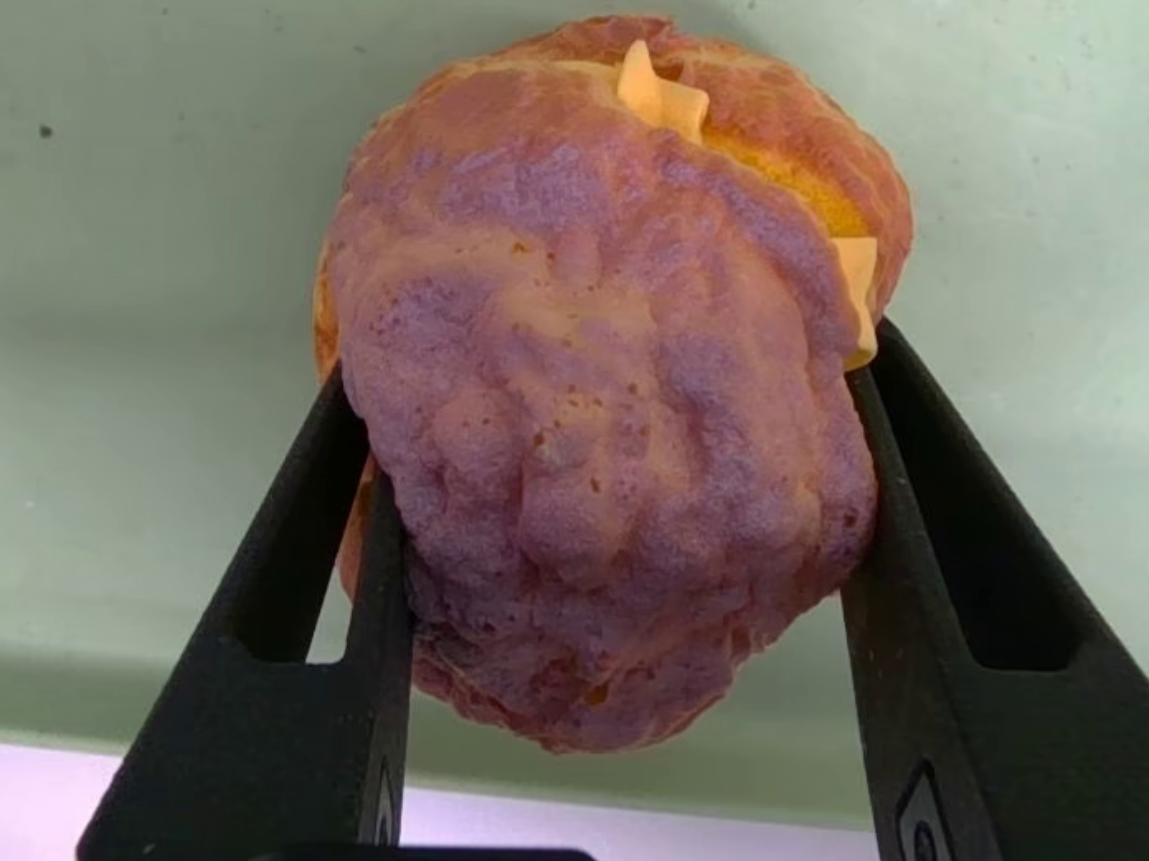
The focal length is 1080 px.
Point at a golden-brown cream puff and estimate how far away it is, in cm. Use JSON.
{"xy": [611, 437], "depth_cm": 9.4}
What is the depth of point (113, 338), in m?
0.144
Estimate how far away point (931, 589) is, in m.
0.089
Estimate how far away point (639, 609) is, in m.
0.099
